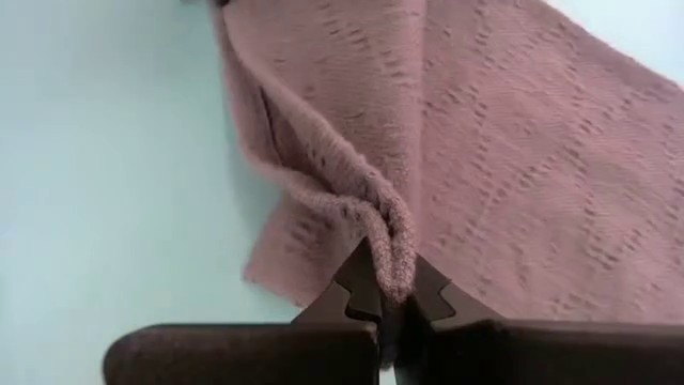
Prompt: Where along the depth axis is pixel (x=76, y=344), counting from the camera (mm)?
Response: 155mm

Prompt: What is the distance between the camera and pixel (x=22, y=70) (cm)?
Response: 18.2cm

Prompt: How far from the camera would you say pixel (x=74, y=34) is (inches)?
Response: 7.5in

